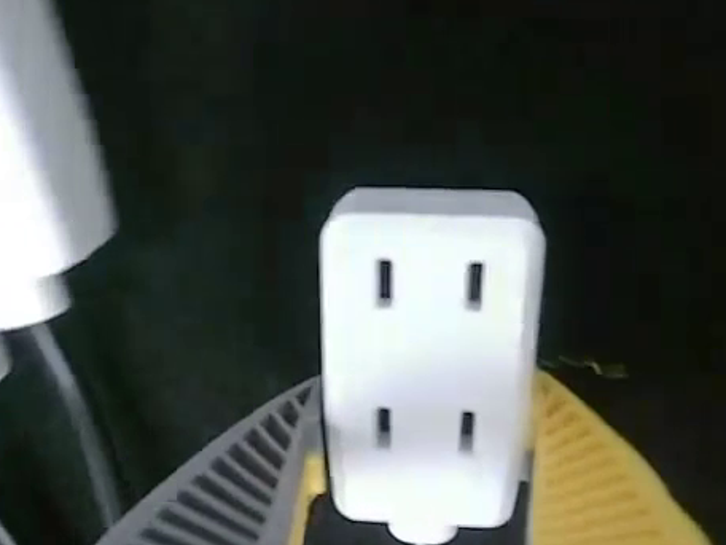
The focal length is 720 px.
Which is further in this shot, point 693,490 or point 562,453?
point 693,490

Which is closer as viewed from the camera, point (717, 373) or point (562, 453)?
point (562, 453)

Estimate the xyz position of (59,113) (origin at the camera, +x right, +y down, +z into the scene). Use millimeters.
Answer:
(-46, -24, 114)

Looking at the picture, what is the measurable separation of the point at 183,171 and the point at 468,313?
59 mm

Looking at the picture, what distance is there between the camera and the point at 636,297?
122 mm

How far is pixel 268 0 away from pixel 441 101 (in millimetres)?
33

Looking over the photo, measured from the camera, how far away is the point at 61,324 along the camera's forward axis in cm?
14.2

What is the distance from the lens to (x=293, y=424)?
11.3 centimetres

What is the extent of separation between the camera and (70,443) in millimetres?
150

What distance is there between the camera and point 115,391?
144 millimetres

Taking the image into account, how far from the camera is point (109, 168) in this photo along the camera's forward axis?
132 mm

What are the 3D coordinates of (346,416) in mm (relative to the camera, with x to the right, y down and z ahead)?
(-3, 23, 113)

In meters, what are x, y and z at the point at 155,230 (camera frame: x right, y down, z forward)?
(-0.038, -0.008, 0.134)

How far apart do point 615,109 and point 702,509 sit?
0.08 metres

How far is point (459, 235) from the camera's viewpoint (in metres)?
0.10

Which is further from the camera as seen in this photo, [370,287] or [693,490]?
[693,490]

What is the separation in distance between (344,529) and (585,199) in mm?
81

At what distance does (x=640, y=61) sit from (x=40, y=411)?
0.13 m

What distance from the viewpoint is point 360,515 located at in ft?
0.39

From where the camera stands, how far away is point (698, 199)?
0.382 ft

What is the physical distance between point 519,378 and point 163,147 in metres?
0.07
